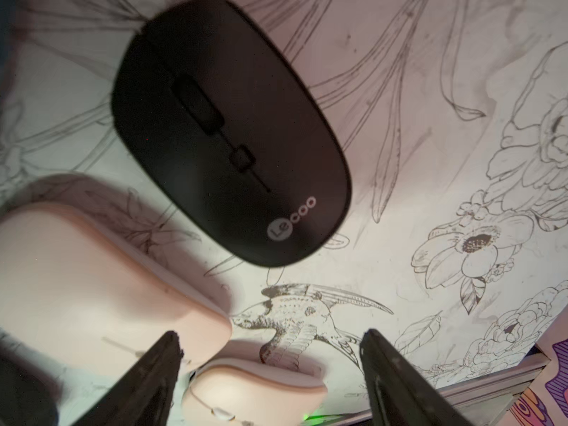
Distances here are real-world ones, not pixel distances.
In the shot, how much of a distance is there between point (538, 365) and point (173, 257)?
1.474 ft

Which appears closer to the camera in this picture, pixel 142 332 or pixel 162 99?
pixel 162 99

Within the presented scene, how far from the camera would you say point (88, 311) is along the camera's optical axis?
0.094 m

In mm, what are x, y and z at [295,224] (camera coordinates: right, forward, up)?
(4, 89, -4)

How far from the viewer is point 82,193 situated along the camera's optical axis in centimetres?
9.0

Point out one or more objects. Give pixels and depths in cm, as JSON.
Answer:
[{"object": "black mouse", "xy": [231, 136], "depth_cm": 7.5}]

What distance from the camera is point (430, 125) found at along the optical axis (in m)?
0.120

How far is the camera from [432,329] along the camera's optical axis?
0.215 meters

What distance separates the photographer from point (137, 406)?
65 mm

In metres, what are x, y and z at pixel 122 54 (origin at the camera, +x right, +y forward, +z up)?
(-0.053, 0.075, 0.048)

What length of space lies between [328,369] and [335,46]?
211 mm

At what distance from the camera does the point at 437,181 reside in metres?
0.138

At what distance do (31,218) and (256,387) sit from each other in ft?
0.471

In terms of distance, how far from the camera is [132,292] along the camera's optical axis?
9.5cm

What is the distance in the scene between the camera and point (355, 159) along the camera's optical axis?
0.117 meters

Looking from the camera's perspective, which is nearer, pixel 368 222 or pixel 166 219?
pixel 166 219

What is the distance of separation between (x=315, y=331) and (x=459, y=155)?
13.5 cm

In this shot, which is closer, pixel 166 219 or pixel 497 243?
pixel 166 219
